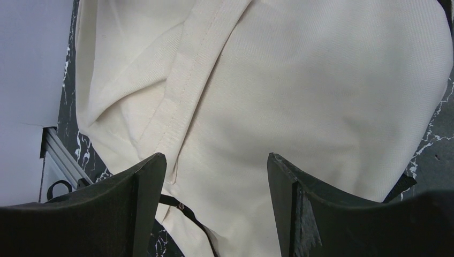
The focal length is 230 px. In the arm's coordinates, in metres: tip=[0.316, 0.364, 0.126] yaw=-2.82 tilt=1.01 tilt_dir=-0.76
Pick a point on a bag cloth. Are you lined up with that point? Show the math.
Bag cloth: at (221, 81)
Spot straight below the gripper: (251, 151)
Offset right in the image ~ -0.023 m
Offset up in the image ~ 0.056 m
Image right, in the arm's axes = (cos(yaw), sin(yaw)) = (cos(-2.82), sin(-2.82)) = (-0.949, -0.316)
Image up, in the arm's axes = (-sin(yaw), cos(yaw)) = (0.316, -0.949)
Move = offset right * image right + offset up * image up = -0.023 * (-0.949, -0.316) + 0.056 * (0.316, -0.949) = (0.040, -0.046) m
Goal = tip + move = (0.316, 0.364) + (0.040, -0.046) = (0.356, 0.318) m
Length of the move = sqrt(0.040**2 + (-0.046)**2) = 0.061 m
Lined up (within 0.02 m)? 0.061 >= 0.02, so no
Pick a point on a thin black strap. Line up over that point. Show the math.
Thin black strap: at (167, 200)
Spot straight below the gripper: (251, 151)
Offset right in the image ~ -0.129 m
Offset up in the image ~ -0.071 m
Image right, in the arm's axes = (cos(yaw), sin(yaw)) = (cos(-2.82), sin(-2.82)) = (-0.949, -0.316)
Image up, in the arm's axes = (-sin(yaw), cos(yaw)) = (0.316, -0.949)
Move = offset right * image right + offset up * image up = -0.129 * (-0.949, -0.316) + (-0.071) * (0.316, -0.949) = (0.100, 0.108) m
Goal = tip + move = (0.316, 0.364) + (0.100, 0.108) = (0.416, 0.472) m
Length of the move = sqrt(0.100**2 + 0.108**2) = 0.147 m
Lined up before the move (within 0.02 m)? 0.147 >= 0.02, so no
